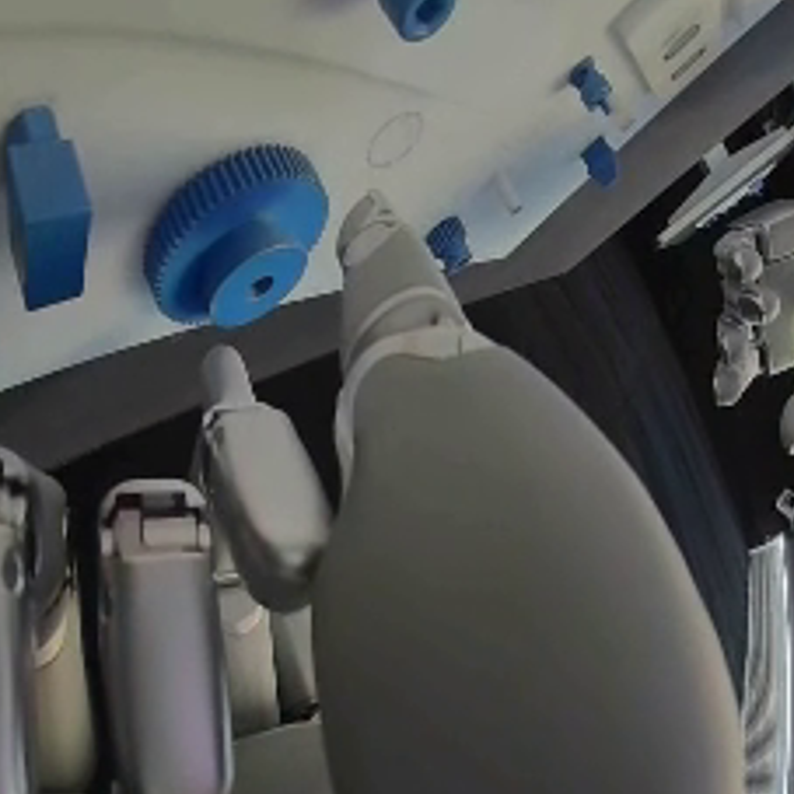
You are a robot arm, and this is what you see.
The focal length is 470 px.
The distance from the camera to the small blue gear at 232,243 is 12.3 cm.
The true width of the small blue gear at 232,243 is 5.6 cm.
